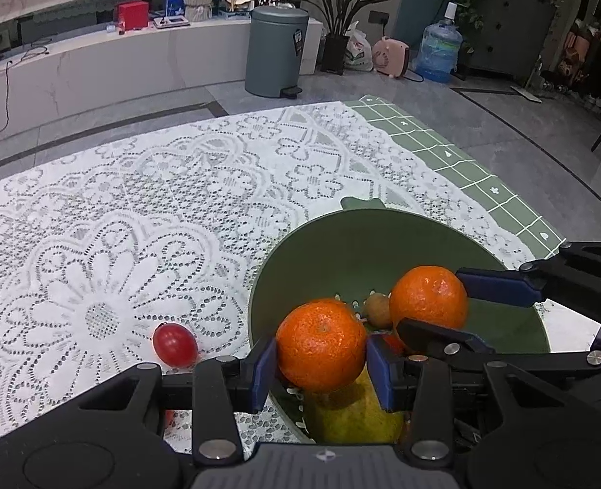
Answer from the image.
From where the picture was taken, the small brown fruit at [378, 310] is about 0.276 m away.
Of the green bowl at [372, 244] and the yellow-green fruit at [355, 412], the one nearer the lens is the yellow-green fruit.
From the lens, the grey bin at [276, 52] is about 1.418 m away.
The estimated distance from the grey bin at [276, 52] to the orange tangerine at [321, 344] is 1.549 m.
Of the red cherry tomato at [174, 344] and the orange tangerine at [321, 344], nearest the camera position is the orange tangerine.
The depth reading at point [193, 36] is 1.382 m.
